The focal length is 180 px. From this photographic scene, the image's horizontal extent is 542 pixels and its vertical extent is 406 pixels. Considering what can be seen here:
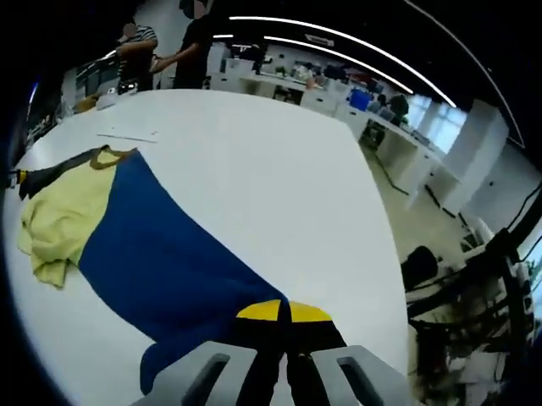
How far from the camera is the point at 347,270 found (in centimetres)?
17.7

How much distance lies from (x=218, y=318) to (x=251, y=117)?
44.1cm

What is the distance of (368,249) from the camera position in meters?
0.204

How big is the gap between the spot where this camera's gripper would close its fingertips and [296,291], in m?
0.026

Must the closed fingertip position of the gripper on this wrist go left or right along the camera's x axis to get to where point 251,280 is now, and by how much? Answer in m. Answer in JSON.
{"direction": "left", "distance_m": 0.036}

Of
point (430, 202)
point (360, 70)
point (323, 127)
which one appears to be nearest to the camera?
point (323, 127)

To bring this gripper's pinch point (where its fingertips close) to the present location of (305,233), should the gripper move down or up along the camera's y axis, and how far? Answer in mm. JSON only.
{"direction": "up", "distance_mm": 36}

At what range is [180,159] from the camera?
0.232 metres

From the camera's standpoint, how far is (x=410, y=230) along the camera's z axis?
1.506 m

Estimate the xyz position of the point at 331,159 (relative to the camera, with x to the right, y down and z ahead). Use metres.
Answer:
(0.105, -0.114, 0.341)

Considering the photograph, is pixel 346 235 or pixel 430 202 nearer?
pixel 346 235

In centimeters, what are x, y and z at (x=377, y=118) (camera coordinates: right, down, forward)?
(116.6, -115.9, 169.4)

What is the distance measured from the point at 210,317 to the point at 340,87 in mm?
2314

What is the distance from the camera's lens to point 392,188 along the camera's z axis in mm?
2001

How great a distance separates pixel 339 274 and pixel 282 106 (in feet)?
1.950

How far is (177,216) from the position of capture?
6.53 inches

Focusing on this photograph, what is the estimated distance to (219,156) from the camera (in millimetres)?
256

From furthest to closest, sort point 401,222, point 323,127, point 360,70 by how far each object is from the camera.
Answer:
point 360,70, point 401,222, point 323,127

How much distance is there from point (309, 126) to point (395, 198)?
6.276 ft

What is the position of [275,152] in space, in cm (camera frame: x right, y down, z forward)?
(-0.7, -11.0, 30.0)

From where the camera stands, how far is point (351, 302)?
0.152m

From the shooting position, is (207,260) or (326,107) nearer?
(207,260)

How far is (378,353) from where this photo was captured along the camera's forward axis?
11.7cm

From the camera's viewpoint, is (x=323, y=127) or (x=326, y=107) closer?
(x=323, y=127)

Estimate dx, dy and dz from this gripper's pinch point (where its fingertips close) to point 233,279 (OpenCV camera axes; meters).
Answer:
(-0.050, -0.001, 0.014)

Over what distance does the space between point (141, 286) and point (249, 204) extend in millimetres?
146

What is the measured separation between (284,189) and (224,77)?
7.412 feet
